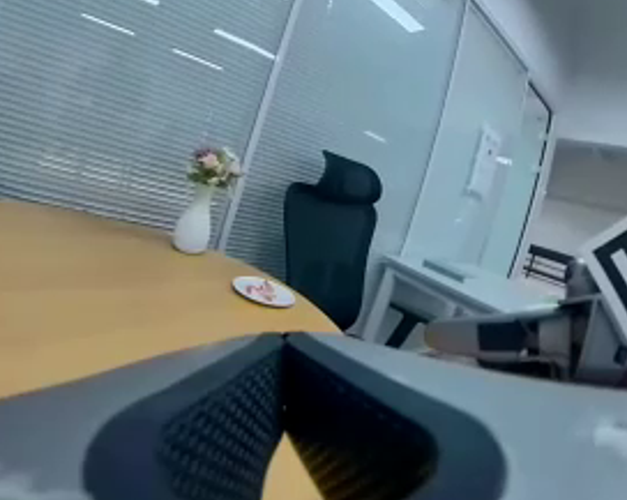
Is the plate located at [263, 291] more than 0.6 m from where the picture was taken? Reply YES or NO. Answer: YES
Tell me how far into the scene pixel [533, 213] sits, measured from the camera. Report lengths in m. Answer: 3.13 m
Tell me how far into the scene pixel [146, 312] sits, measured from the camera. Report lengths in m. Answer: 0.56 m
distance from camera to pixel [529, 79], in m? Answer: 2.38 m
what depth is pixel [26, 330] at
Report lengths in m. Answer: 0.38 m
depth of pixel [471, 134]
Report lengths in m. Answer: 2.03 m
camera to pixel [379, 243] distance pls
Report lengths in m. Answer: 1.78 m
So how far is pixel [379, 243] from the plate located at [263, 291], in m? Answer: 1.05 m
